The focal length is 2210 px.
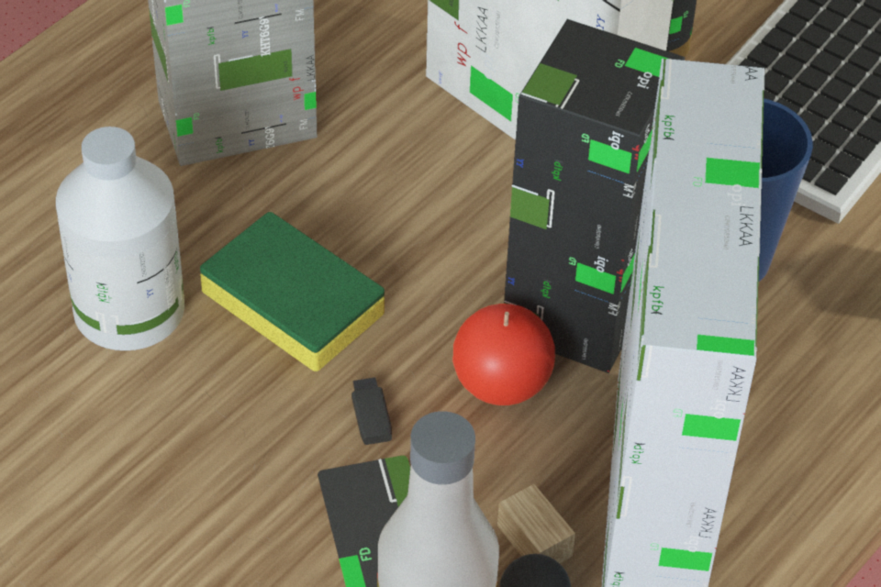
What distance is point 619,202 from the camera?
1230 millimetres

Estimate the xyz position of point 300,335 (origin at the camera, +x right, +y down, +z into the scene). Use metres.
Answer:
(-0.084, 0.025, 1.327)

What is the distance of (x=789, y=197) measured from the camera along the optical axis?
132.9 cm

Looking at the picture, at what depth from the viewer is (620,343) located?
1.347m

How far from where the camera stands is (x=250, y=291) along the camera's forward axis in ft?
4.424

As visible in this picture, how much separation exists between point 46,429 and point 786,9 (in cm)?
59.6

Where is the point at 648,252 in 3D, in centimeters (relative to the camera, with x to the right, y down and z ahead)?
(9.9, -2.0, 105.6)

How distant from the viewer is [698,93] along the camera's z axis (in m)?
1.126

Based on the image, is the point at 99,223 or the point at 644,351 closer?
the point at 644,351

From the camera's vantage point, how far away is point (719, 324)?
3.372 feet

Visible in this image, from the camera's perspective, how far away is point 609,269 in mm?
1274

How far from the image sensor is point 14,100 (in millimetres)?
1484

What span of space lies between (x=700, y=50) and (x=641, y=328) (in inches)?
20.68

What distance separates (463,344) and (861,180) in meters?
0.310

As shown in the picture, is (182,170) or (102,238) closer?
(102,238)

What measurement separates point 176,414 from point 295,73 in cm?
24.3

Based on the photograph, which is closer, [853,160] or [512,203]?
[512,203]
